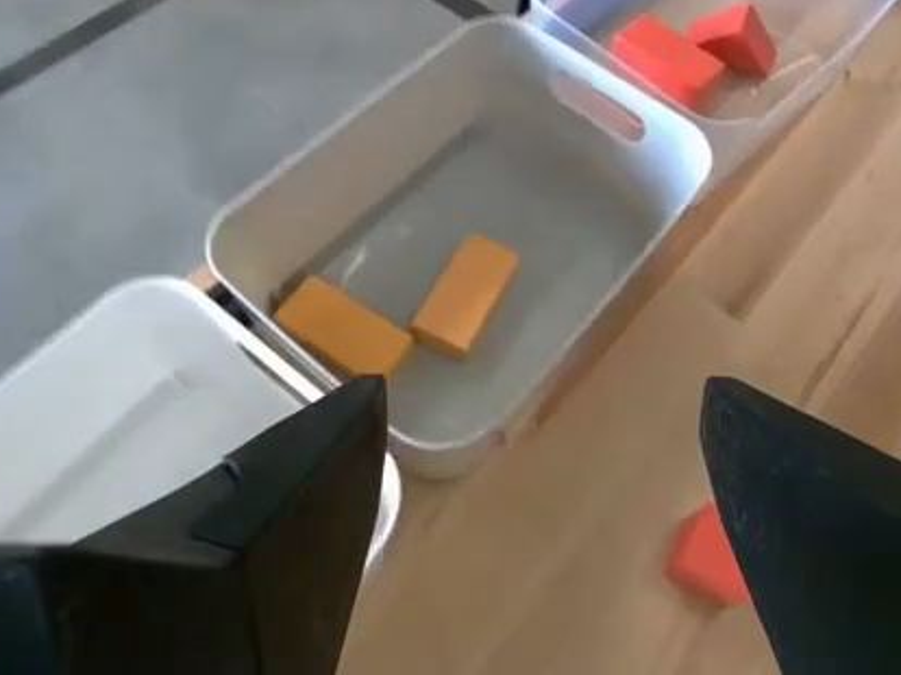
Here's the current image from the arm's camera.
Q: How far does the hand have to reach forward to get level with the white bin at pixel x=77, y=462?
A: 16.1 cm
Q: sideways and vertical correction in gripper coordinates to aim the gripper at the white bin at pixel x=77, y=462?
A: left by 19.0 cm, down by 11.8 cm
